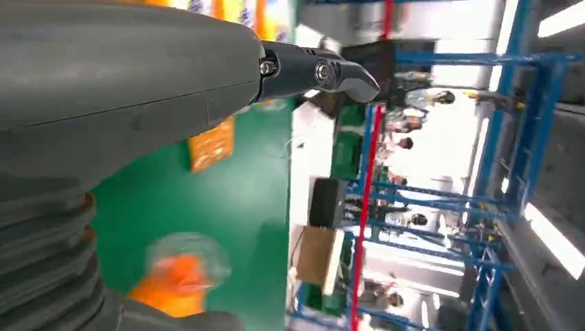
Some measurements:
I need to know which is nearer the camera, point (422, 101) or point (336, 317).
=> Point (336, 317)
dist point (422, 101) to point (336, 317), in m?
=> 2.29 m
Compute the depth of point (361, 176) in camera coordinates. Report lengths in m.
=> 2.20 m
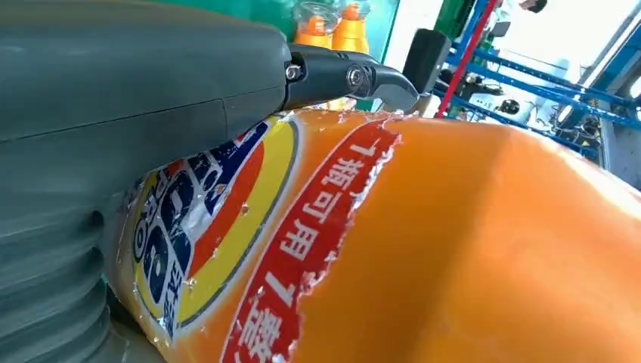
Compute the depth of point (337, 35) in camera coordinates. Report lengths in m.
=> 0.46 m
